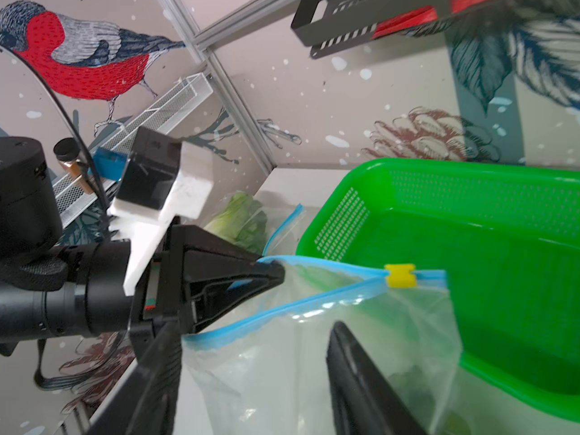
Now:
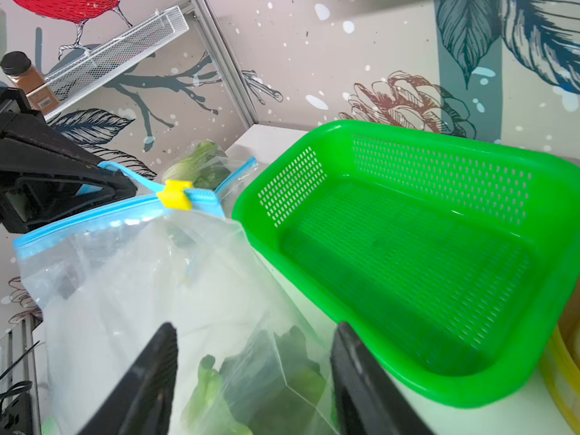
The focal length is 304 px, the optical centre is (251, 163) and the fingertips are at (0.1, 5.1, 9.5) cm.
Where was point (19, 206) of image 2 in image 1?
[194, 309]
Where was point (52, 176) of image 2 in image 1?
[228, 278]
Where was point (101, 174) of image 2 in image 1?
[262, 269]
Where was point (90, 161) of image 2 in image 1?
[250, 258]
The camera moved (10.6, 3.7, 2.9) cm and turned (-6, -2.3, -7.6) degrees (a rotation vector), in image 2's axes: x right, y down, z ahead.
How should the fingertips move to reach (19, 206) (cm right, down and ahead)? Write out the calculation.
Match in image 1: (194, 309)
Lens distortion: small
Without the rotation = (194, 309) rotated by (6, 2.3, 7.6) degrees = (193, 263)
Disparity in x = 193 − 19 = 174 px
Pixels from centre = 193 − 251 = -58 px
Depth = (focal length × move right − pixels from centre × move ahead) / disparity = (304 × 10.6 − (-58) × 2.9) / 174 = (3222.4 − (-168.2)) / 174 = 3390.6 / 174 = 19.5 cm
Right of the camera ≈ -14.9 cm
Down from the camera ≈ 2.6 cm
Offset = (right, down, depth) − fingertips = (-14.9, 2.6, 19.5) − (0.1, 5.1, 9.5) = (-15.0, -2.5, 10.0) cm
Is that point where the fingertips would close? no
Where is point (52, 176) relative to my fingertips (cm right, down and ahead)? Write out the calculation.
Match in image 1: (228, 278)
Lens distortion: small
Without the rotation = (228, 278) rotated by (6, 2.3, 7.6) degrees = (228, 240)
Disparity in x = 228 − 52 = 176 px
Pixels from centre = 228 − 251 = -23 px
Depth = (focal length × move right − pixels from centre × move ahead) / disparity = (304 × 10.6 − (-23) × 2.9) / 176 = (3222.4 − (-66.7)) / 176 = 3289.1 / 176 = 18.7 cm
Right of the camera = (x − centre x) × depth / focal length = (52 − 251) × 18.7 / 304 = -12.2 cm
Down from the camera = (y − centre y) × depth / focal length = (176 − 163) × 18.7 / 304 = 0.8 cm
Offset = (right, down, depth) − fingertips = (-12.2, 0.8, 18.7) − (0.1, 5.1, 9.5) = (-12.3, -4.3, 9.2) cm
Is that point where the fingertips would close? no
